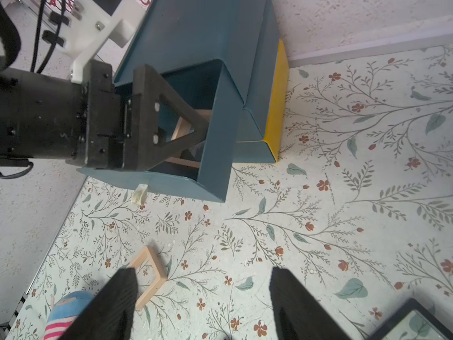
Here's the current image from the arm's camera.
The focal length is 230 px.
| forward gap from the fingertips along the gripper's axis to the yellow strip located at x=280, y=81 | 0.34m. |
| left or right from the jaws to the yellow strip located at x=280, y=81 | Right. |
